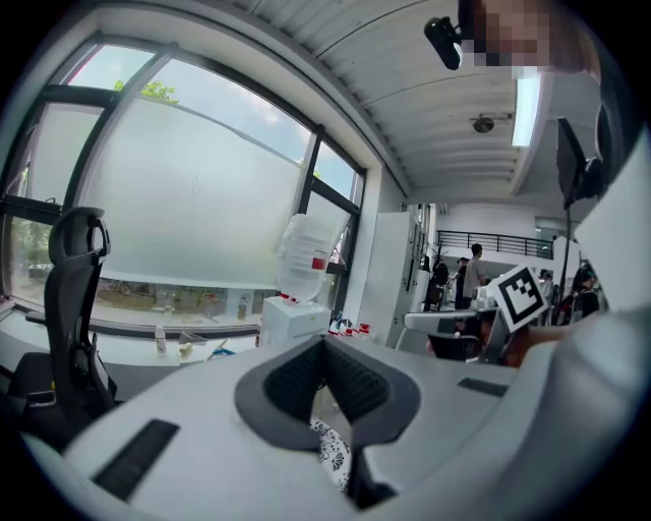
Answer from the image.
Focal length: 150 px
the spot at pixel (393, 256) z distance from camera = 63.3in
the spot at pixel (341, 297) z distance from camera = 77.9in
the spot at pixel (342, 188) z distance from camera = 74.0in
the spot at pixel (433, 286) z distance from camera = 100.8in
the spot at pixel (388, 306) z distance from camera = 61.3in
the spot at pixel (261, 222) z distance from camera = 46.8in
